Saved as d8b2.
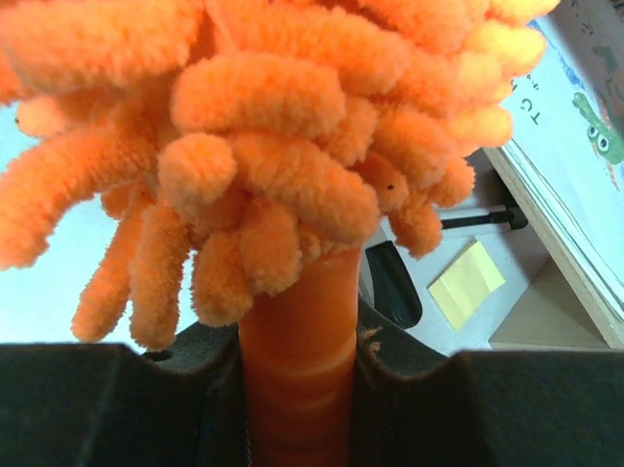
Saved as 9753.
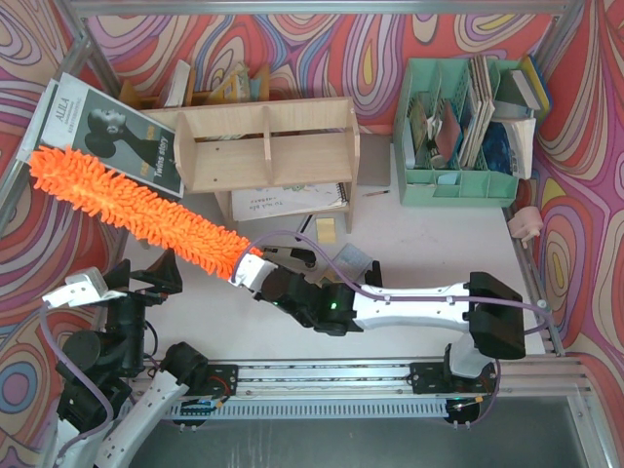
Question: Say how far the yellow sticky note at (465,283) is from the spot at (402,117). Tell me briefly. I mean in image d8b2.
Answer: Close to 366mm.

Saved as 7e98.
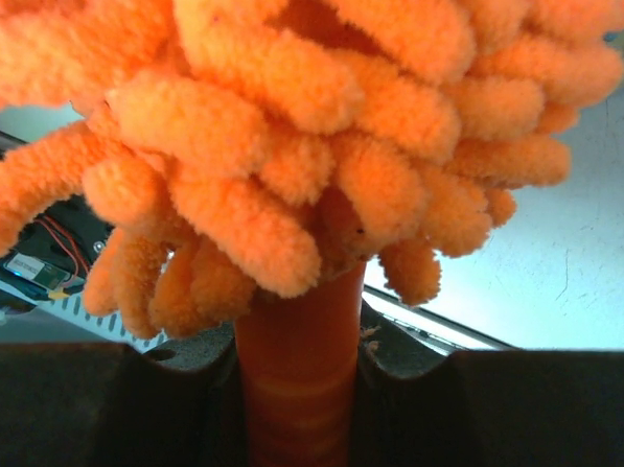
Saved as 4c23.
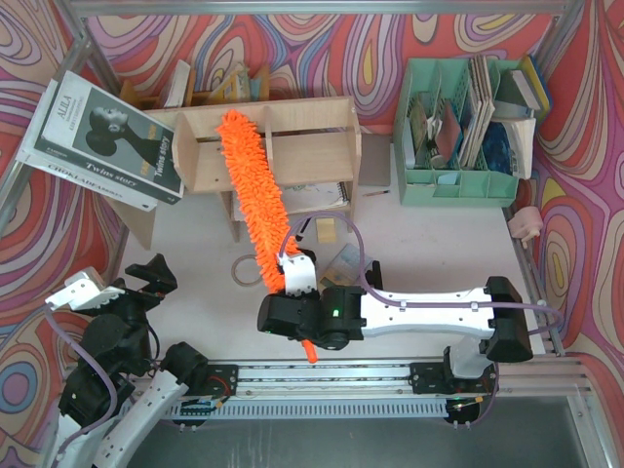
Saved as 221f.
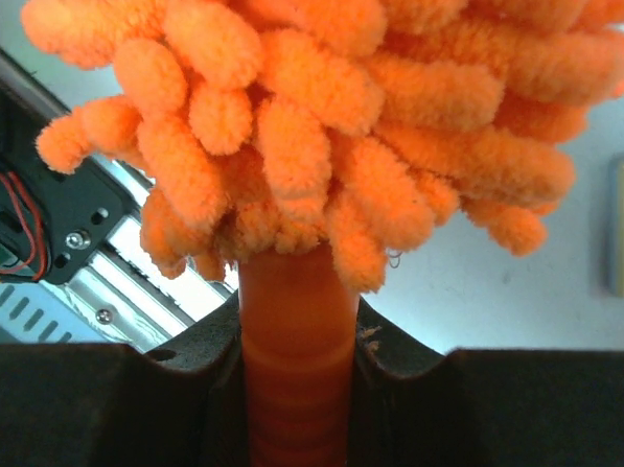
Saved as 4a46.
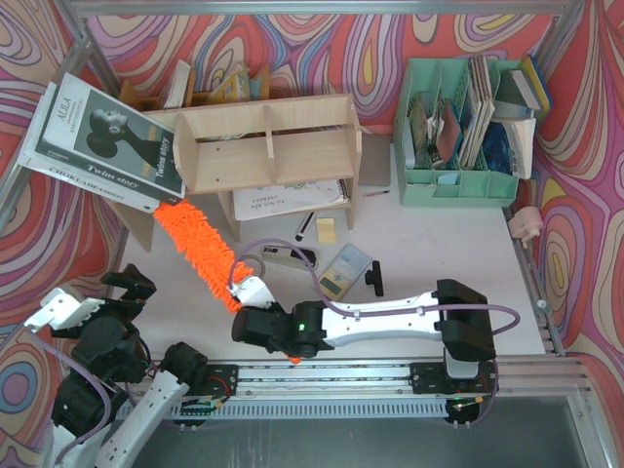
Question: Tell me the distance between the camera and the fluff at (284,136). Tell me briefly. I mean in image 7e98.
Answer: About 54mm.

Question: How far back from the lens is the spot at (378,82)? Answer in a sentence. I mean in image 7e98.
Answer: It's about 55mm away.

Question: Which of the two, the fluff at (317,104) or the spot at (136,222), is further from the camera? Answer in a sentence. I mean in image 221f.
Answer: The spot at (136,222) is farther.

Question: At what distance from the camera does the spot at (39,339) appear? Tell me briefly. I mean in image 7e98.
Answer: Around 359mm.

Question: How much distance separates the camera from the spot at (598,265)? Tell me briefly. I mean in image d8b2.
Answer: Depth: 272mm.

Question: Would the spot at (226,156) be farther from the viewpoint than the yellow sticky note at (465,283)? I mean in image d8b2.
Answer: nope

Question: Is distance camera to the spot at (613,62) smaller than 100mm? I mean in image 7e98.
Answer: yep

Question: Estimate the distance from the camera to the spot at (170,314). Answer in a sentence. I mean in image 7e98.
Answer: I'd estimate 67mm.

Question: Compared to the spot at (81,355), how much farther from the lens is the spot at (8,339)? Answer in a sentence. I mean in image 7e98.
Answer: The gap is 326mm.

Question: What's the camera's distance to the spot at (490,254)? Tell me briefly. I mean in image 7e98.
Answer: Roughly 291mm from the viewpoint.

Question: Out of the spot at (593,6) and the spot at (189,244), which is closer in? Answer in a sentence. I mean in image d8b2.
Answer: The spot at (189,244) is closest.

